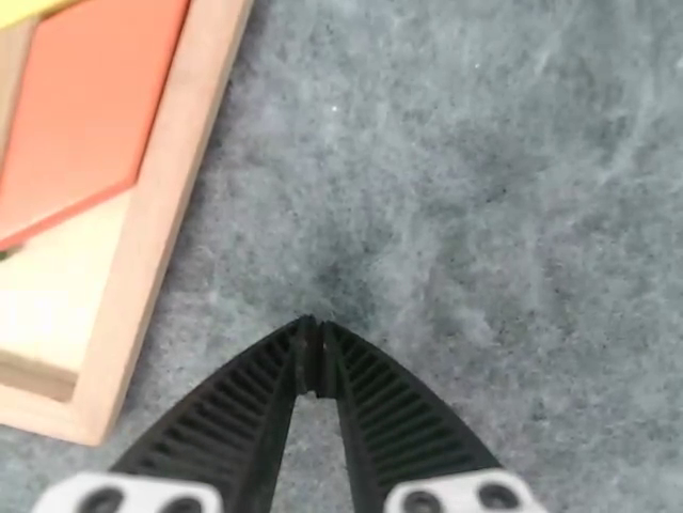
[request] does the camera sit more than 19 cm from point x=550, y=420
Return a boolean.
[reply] false
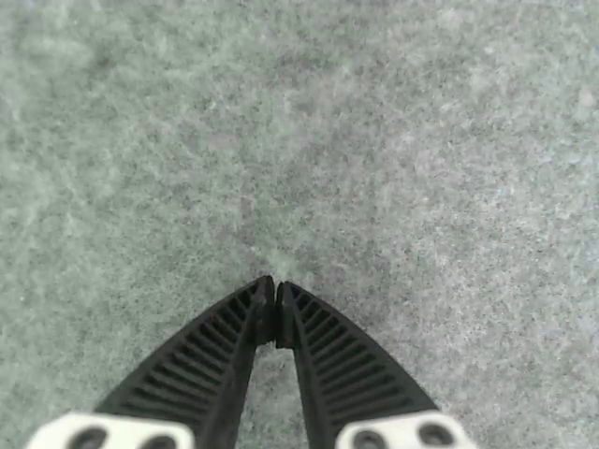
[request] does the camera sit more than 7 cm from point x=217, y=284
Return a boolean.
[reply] true
